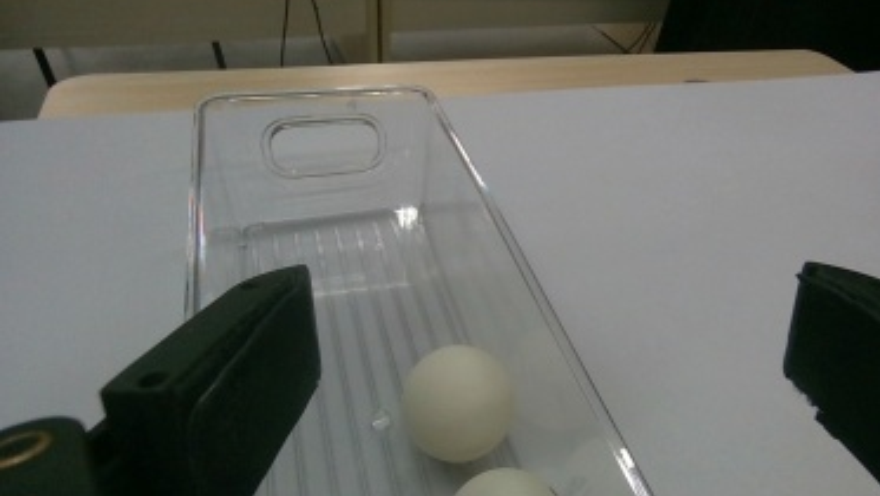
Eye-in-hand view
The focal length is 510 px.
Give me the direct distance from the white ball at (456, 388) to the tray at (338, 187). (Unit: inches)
5.7
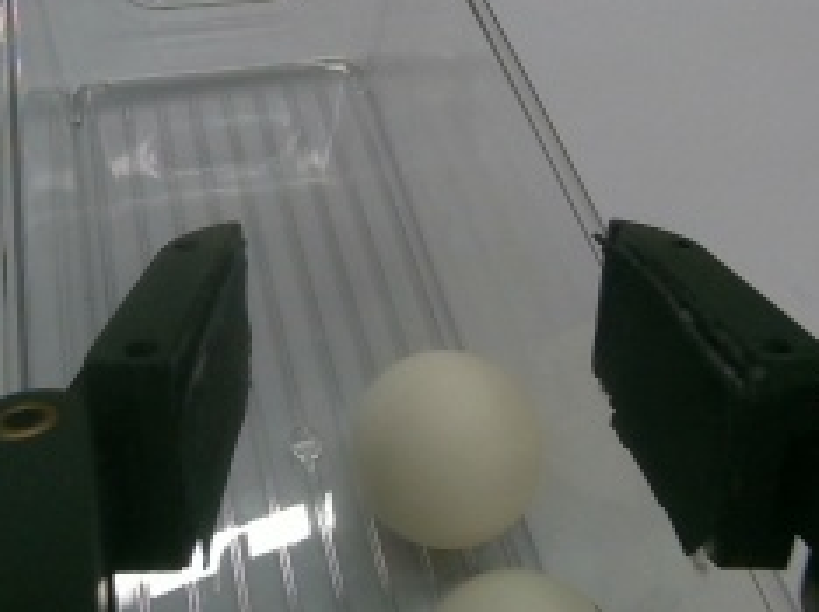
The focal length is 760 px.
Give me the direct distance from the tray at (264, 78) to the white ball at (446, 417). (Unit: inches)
5.4
